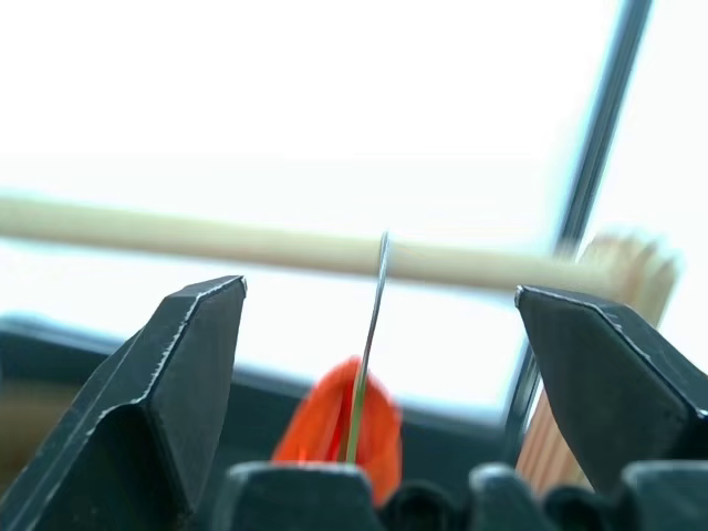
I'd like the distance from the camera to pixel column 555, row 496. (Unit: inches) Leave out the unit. 2.2
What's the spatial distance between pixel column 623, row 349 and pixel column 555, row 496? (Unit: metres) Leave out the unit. 0.026
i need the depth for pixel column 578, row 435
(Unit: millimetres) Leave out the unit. 79
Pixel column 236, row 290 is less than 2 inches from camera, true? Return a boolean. false
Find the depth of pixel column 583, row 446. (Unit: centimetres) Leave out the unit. 7.7
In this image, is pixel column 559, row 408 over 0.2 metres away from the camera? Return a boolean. false
